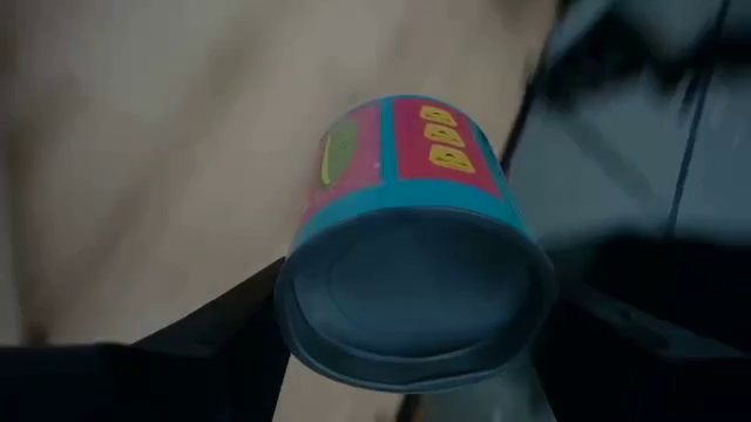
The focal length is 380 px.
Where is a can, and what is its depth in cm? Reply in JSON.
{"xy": [410, 235], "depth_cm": 8.5}
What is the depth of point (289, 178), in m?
0.38
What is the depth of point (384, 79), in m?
0.43
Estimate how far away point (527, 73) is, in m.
0.54
